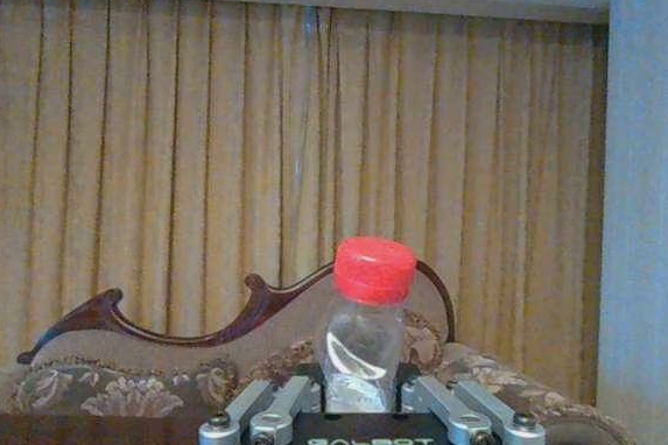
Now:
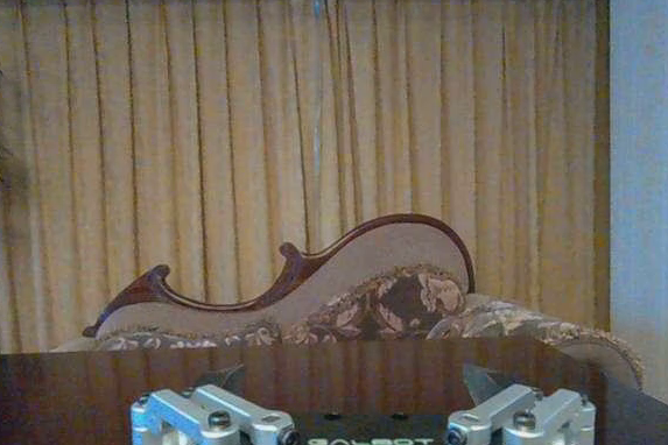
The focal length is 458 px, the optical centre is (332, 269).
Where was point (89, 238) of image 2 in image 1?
[44, 252]
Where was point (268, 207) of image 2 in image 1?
[241, 233]
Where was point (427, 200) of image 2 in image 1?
[410, 239]
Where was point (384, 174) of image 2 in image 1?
[367, 206]
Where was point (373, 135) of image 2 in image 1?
[358, 165]
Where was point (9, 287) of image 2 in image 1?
out of view
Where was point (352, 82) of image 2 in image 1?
[340, 109]
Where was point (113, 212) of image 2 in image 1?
[73, 226]
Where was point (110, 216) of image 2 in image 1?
[69, 230]
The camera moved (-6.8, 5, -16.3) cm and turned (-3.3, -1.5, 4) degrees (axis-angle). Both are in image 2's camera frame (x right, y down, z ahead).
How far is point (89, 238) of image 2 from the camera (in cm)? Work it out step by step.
Same point in image 1: (44, 252)
Lens distortion: small
Corrected for the turn = (44, 252) rotated by (3.3, 1.5, -4) degrees = (58, 245)
Parallax in x = 58 - 89 = -31 px
Pixels from centre = 58 - 332 = -274 px
Depth = (focal length · move right - pixels from centre · move ahead) / parallax = (458 · (-6.8) - (-274) · (-16.3)) / (-31) = (-3114.4 - 4466.2) / (-31) = -7580.6 / (-31) = 244.5 cm
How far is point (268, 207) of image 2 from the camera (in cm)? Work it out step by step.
Same point in image 1: (241, 233)
Lens distortion: small
Corrected for the turn = (241, 233) rotated by (3.3, 1.5, -4) degrees = (250, 213)
Parallax in x = 250 - 268 = -18 px
Pixels from centre = 250 - 332 = -82 px
Depth = (focal length · move right - pixels from centre · move ahead) / parallax = (458 · (-6.8) - (-82) · (-16.3)) / (-18) = (-3114.4 - 1336.6) / (-18) = -4451 / (-18) = 247.3 cm
